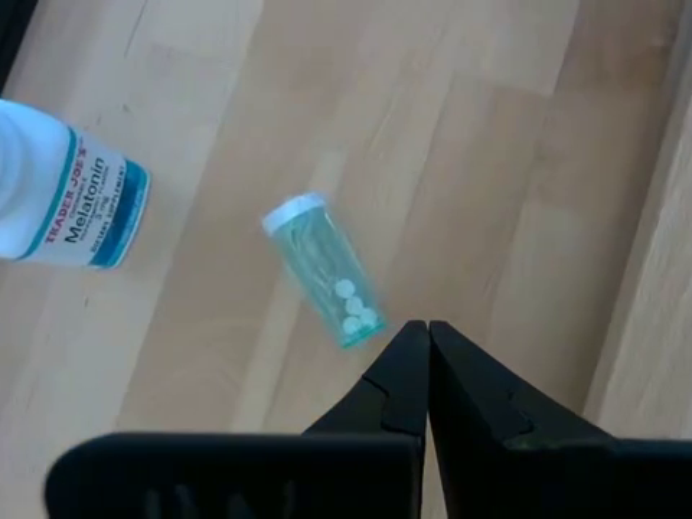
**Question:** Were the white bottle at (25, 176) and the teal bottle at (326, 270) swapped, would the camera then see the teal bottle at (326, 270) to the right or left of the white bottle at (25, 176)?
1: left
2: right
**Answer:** 1

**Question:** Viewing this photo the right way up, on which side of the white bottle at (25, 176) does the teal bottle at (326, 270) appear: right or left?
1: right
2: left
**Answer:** 1

